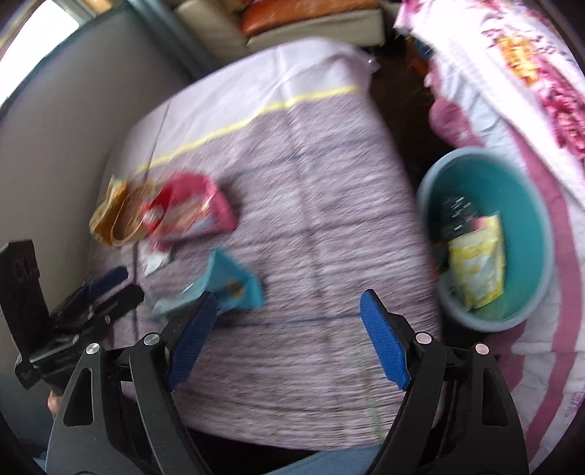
1. Guess how far the spot at (404, 119) is from the lens. Reply in plain English.
It's roughly 30.6 inches from the lens.
2. Point to the blue wrapper.
(227, 285)
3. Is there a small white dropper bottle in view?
nope
4. Find the yellow wrapper. Give the pixel, then the depth in inches.
(475, 266), 8.8 inches
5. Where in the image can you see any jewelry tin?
I don't see the jewelry tin anywhere in the frame.
6. Does this frame include the cloth?
yep
